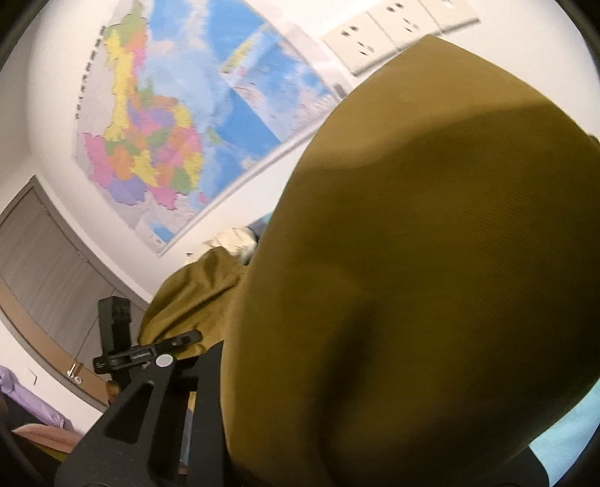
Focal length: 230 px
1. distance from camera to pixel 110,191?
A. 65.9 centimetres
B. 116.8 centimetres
A.
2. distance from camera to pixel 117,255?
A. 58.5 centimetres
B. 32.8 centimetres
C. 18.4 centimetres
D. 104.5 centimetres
D.
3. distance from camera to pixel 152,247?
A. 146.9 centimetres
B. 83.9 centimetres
B.
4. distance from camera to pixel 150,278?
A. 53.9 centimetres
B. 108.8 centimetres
B.
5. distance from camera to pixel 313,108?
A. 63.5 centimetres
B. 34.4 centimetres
B.
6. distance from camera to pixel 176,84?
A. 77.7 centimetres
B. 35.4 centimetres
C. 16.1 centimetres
B.
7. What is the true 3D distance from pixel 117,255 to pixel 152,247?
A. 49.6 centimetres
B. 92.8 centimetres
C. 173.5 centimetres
A.
